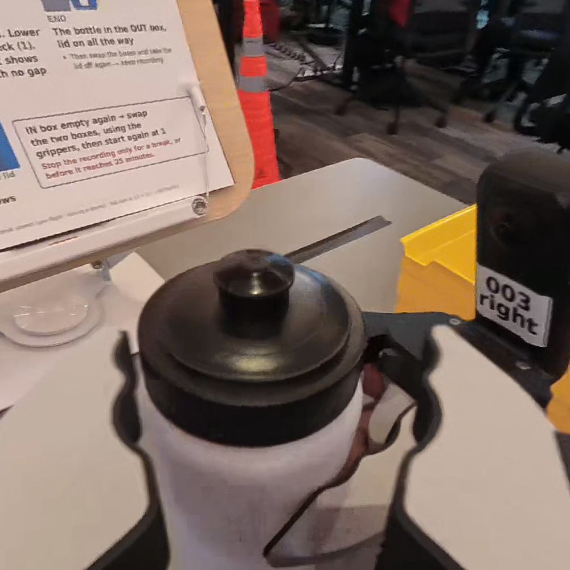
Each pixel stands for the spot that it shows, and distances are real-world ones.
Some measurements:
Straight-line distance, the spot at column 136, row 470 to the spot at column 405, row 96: 379.4 cm.
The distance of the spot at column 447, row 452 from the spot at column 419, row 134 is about 310.8 cm.
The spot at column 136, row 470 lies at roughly 7.4 cm from the camera.
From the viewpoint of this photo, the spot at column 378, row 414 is 21.0 cm away.
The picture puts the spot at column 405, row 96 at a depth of 352.8 cm.
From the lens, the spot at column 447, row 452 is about 7.8 cm away.
